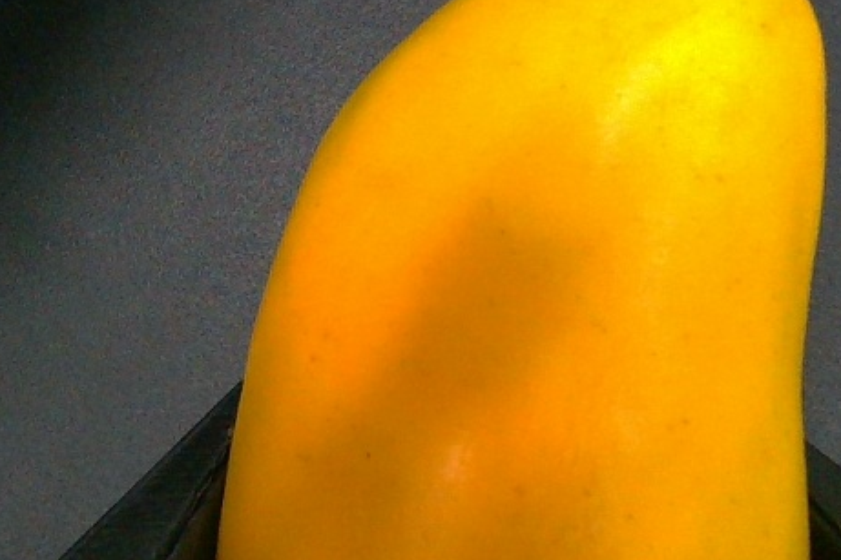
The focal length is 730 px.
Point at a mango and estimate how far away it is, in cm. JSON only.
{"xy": [546, 301], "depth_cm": 6.1}
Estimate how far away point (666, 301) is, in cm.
6.1
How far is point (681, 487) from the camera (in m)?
0.059
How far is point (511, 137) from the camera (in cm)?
6.4
